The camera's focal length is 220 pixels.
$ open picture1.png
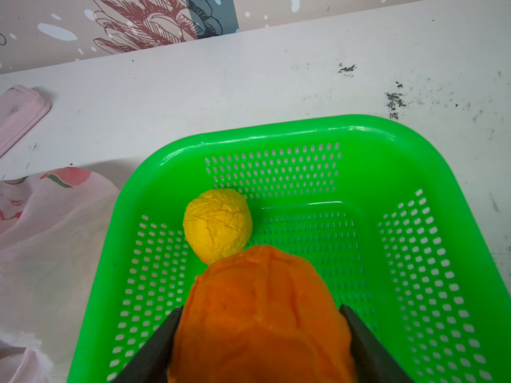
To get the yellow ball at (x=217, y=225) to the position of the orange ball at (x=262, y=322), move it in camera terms 1.6 inches right, 0.3 inches down and 5.3 inches back.
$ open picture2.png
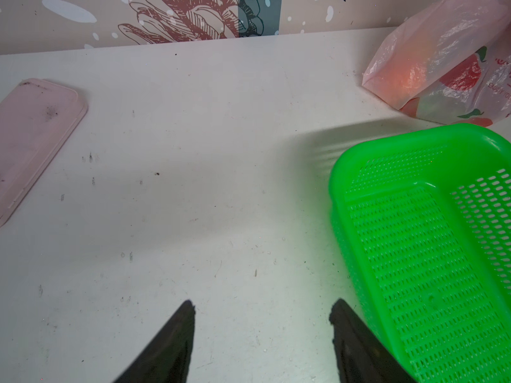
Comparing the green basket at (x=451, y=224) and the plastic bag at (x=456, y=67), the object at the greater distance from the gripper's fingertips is the plastic bag.
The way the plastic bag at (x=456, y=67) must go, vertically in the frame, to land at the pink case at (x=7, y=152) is down.
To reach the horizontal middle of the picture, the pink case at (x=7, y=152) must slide right.
